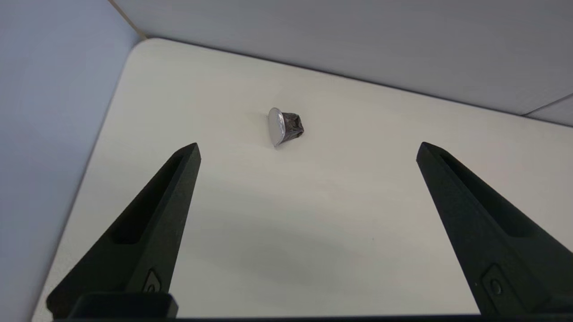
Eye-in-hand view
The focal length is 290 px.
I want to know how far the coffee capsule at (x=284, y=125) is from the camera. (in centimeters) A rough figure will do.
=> 26 centimeters.
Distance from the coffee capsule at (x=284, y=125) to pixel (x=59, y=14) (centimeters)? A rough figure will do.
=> 20 centimeters.
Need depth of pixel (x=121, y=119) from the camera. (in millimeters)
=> 297 millimeters.
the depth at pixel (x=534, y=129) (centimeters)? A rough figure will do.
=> 28 centimeters.
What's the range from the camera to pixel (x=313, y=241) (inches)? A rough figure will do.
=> 11 inches.
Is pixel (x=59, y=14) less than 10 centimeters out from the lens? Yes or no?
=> No.
